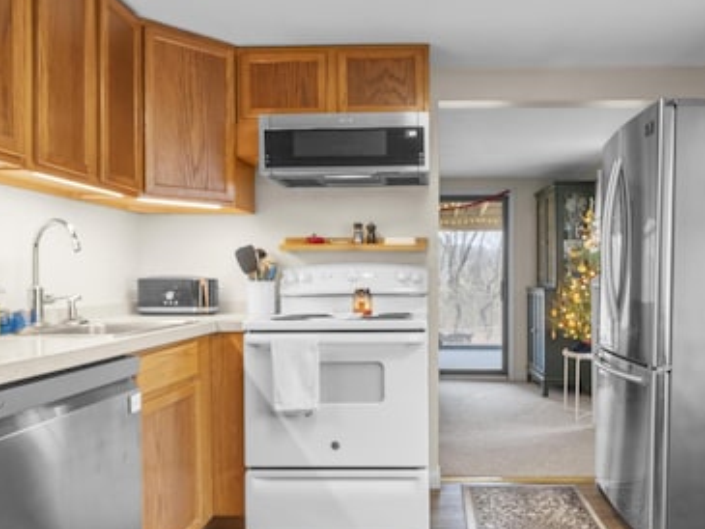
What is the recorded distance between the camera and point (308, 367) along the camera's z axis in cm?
261

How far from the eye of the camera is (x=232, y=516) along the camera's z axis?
9.11ft

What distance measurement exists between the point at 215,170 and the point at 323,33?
83 cm

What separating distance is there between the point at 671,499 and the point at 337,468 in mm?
1371

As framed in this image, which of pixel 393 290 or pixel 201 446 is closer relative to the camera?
pixel 201 446

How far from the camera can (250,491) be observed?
2684 mm

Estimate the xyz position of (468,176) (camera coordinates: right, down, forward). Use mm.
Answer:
(1299, -968, 6816)

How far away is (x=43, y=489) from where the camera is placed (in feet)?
5.13

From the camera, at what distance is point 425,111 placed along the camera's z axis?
302 centimetres

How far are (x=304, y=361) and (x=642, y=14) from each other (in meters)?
2.08

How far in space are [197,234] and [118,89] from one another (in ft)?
2.98

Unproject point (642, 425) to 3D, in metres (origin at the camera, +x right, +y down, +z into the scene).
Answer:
(1.20, 0.67, 2.42)

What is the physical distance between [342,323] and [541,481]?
5.13ft

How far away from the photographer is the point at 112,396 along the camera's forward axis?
6.18 ft

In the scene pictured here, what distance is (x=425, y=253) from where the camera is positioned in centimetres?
330

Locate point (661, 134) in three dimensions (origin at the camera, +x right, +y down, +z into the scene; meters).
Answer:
(1.21, -0.51, 2.32)

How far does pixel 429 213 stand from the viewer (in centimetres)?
330

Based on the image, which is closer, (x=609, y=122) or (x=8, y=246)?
(x=8, y=246)

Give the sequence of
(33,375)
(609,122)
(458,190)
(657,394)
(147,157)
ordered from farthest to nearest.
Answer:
(458,190) > (609,122) > (147,157) > (657,394) > (33,375)

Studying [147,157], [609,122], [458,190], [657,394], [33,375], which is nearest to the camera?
[33,375]

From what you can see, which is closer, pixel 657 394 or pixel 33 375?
pixel 33 375

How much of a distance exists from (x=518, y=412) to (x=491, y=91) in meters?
2.88

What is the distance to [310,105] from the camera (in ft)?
10.2
